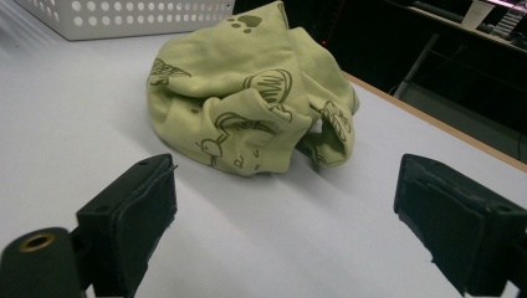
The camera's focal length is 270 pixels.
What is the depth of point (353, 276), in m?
0.17
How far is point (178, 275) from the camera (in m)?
0.14
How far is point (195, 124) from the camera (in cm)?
18.9
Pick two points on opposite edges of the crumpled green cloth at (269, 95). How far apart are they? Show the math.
Physical size ≈ 16.0 cm
Endpoints: (158, 134), (341, 71)
Size in the image = √((341 − 158)² + (134 − 71)²) = 194 px
